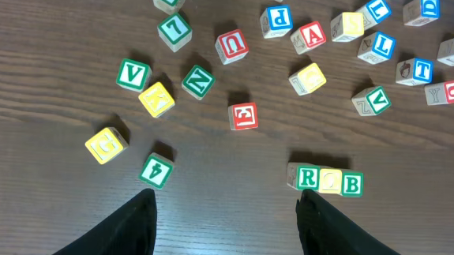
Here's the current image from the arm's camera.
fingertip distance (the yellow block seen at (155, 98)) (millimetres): 217
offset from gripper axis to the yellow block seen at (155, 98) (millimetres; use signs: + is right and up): (-79, -41)
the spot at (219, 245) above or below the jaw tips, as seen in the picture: below
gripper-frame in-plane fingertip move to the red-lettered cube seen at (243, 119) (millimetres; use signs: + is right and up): (22, -70)
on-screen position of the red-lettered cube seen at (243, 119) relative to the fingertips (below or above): above
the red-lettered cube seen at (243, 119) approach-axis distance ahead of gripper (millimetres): 201
